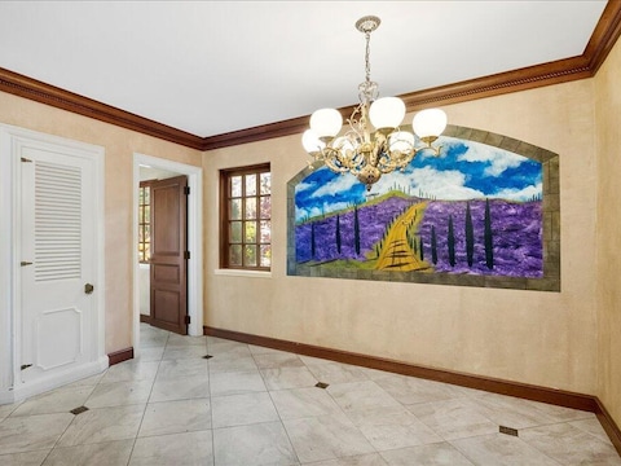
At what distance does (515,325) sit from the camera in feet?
9.66

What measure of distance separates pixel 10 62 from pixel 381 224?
134 inches

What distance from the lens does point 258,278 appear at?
411cm

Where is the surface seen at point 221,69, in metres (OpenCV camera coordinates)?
(-0.72, -1.31, 2.61)

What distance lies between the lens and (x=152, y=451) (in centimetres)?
201

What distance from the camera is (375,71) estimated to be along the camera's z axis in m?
2.78

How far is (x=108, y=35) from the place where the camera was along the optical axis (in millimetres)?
2103

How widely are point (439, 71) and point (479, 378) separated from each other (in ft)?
8.53

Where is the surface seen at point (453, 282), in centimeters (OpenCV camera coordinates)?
(126, 45, 315)

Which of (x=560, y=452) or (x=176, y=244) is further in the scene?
(x=176, y=244)

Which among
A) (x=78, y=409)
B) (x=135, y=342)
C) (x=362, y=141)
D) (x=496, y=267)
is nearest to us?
(x=362, y=141)

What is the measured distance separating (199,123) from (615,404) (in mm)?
4290

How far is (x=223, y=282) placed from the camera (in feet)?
14.2

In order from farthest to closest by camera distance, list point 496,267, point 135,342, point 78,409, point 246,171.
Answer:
point 246,171, point 135,342, point 496,267, point 78,409

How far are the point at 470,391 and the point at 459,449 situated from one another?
913 millimetres

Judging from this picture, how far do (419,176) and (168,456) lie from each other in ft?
9.68

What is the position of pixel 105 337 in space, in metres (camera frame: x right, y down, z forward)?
(-2.11, 1.07, 3.24)

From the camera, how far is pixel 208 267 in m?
4.43

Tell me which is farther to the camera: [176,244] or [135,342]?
[176,244]

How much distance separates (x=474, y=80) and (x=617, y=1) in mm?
1010

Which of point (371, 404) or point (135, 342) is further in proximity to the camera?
point (135, 342)

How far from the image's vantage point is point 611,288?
2.43 meters

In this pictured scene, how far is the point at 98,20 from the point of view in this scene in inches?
76.8
